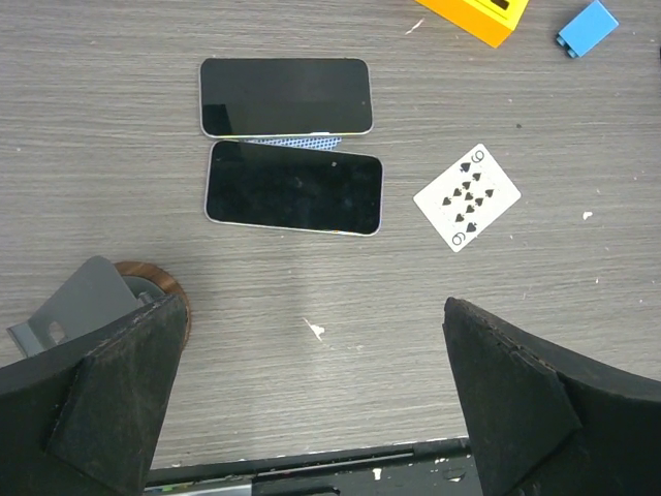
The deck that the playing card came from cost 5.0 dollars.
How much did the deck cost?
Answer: The deck cost 5.0 dollars.
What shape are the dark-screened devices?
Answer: rectangular with rounded corners
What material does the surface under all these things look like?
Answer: Wood
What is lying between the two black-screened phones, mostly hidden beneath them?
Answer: a blue patterned item
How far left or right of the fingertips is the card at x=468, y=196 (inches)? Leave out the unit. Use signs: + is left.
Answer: -5.4
